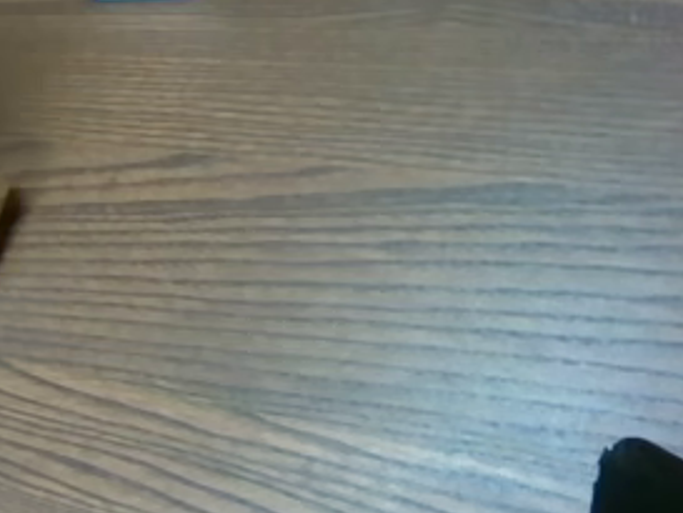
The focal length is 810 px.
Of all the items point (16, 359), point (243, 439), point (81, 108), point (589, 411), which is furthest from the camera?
point (81, 108)

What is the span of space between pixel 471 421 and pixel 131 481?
153 millimetres

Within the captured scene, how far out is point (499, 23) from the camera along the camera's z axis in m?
0.401

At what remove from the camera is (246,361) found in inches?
14.84

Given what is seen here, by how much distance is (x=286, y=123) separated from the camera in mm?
408

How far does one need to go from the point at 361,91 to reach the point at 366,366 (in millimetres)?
135

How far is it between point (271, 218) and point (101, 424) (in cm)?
12.7

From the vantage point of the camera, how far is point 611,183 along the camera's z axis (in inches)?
14.53

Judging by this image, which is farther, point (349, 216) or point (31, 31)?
point (31, 31)

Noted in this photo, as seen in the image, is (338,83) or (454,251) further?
(338,83)

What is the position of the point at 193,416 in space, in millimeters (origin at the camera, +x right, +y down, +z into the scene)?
(-69, 73, 374)

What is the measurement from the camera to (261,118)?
16.20 inches

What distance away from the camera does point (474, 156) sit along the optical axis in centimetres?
38.4

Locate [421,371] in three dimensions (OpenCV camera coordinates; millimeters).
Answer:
(32, 48, 361)

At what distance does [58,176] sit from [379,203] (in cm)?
17.6

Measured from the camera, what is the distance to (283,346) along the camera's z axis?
37.5 centimetres

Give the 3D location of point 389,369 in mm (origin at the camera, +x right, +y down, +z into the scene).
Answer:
(19, 48, 364)

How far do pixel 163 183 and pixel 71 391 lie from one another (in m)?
0.114

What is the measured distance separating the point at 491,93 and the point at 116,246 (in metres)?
0.199

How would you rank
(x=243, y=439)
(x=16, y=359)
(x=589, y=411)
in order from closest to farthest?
(x=589, y=411)
(x=243, y=439)
(x=16, y=359)

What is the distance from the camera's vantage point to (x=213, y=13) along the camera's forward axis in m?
0.437

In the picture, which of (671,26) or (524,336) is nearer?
(524,336)

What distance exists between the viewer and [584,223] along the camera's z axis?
36.6 centimetres
